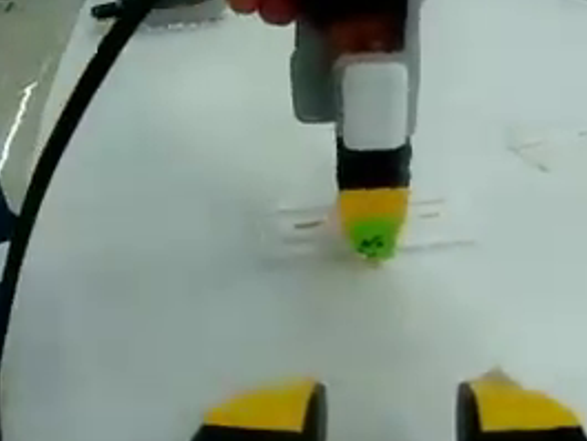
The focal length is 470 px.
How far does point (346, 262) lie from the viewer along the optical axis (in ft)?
0.694

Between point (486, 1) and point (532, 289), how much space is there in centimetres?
80.2

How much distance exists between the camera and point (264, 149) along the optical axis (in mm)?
294

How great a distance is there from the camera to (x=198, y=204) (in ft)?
0.813

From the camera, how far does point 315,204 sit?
0.247m

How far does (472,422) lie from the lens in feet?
0.284

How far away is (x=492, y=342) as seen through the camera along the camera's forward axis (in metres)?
0.171

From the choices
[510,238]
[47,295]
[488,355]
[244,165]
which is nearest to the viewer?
[488,355]

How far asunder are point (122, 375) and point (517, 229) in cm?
20.1

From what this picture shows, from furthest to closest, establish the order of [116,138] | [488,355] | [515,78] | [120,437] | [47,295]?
[515,78]
[116,138]
[47,295]
[488,355]
[120,437]

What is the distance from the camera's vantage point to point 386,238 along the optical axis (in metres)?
0.179

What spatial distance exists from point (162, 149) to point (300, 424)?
23.5cm

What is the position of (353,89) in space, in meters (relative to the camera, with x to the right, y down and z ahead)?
(0.017, -0.038, 0.132)

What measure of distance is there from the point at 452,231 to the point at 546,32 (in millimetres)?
568

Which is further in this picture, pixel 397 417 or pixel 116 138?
pixel 116 138

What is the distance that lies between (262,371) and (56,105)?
12.04 inches

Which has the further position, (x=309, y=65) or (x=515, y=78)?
(x=515, y=78)

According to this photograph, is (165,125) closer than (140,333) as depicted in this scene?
No

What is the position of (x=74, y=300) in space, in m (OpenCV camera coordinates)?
(-0.099, 0.037, 0.191)

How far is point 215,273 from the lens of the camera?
208mm

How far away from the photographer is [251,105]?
1.151ft

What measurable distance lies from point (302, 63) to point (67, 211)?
166 millimetres

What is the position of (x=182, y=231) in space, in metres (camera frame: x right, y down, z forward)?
(-0.056, 0.006, 0.230)
